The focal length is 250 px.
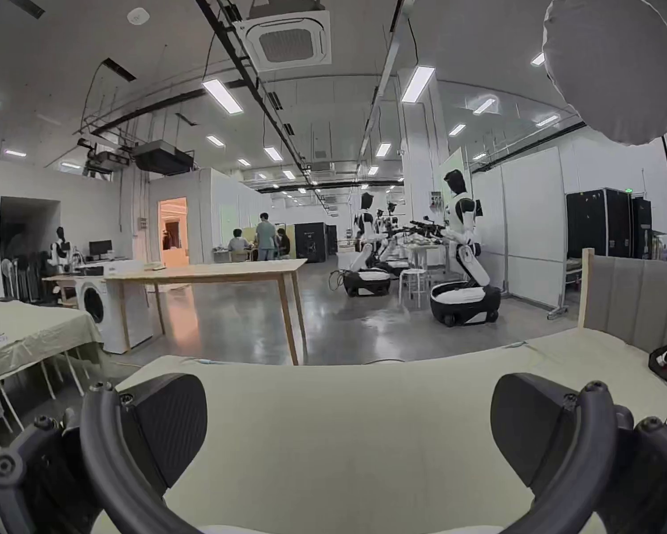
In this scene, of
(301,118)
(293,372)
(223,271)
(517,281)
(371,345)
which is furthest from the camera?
(301,118)

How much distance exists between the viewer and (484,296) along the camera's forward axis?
210.7cm

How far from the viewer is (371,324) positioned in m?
2.628

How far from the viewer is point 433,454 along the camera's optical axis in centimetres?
42.5

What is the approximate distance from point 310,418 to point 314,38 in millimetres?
3353

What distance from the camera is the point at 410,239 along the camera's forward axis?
13.969ft

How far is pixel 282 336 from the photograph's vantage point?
2497 mm

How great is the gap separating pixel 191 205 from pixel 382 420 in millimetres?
7303

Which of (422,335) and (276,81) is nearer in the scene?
(422,335)

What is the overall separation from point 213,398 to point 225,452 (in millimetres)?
261

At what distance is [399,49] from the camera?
159.14 inches

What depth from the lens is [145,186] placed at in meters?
5.989

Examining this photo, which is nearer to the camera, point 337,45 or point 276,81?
point 337,45

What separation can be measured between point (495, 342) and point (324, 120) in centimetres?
805.1

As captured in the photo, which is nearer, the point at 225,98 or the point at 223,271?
the point at 223,271

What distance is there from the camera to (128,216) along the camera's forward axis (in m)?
5.511

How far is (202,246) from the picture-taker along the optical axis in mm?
6354

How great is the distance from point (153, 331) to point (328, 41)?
3994mm

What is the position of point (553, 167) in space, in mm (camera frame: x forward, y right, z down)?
(1798, 2260, -1004)

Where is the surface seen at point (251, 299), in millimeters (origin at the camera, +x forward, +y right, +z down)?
(4161, -1401, 567)

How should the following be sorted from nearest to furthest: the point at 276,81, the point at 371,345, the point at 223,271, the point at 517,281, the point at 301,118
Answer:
the point at 223,271 → the point at 371,345 → the point at 517,281 → the point at 276,81 → the point at 301,118

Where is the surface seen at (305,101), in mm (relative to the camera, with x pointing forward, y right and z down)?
(6400, -914, -4878)

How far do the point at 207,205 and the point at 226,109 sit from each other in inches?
122.90
